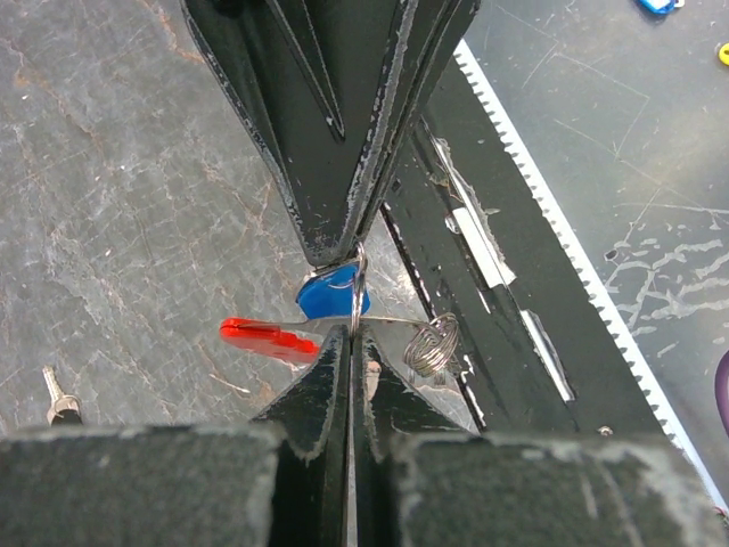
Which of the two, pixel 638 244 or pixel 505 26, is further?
pixel 505 26

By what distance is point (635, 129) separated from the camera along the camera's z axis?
40.8 cm

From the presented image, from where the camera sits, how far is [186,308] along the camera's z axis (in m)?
0.391

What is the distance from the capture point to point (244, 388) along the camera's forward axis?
1.215 ft

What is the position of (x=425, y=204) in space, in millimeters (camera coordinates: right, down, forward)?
(49, -56, 403)

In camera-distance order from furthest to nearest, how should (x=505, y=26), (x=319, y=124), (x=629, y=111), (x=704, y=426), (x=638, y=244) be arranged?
(x=505, y=26)
(x=629, y=111)
(x=638, y=244)
(x=704, y=426)
(x=319, y=124)

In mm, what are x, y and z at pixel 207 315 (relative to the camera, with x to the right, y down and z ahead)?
(-124, 33, 388)

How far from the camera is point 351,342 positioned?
133 mm

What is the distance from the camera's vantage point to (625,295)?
37.0 centimetres

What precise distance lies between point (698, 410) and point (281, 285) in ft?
1.037

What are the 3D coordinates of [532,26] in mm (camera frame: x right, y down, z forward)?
(151, -222, 443)

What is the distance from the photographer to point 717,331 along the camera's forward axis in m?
0.359

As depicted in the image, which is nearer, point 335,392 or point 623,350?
point 335,392

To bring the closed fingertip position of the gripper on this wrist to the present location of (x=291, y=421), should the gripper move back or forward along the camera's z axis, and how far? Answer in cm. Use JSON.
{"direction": "back", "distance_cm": 6.8}

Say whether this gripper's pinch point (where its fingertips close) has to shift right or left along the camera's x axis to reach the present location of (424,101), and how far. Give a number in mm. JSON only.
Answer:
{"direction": "right", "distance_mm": 19}

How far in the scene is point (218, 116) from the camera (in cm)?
43.9

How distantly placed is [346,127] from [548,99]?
0.360m

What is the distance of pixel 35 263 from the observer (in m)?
0.409

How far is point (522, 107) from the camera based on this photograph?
1.380ft

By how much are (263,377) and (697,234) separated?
0.351m

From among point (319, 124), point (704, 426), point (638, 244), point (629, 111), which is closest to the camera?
point (319, 124)

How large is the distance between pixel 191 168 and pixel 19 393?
0.743 ft

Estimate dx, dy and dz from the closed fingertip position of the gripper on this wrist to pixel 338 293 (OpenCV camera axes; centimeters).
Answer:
(-0.4, -1.3, 0.0)

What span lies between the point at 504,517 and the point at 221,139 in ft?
1.458

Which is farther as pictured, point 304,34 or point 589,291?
point 589,291

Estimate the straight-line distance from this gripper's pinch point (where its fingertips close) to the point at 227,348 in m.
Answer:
0.255

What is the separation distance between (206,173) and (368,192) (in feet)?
1.093
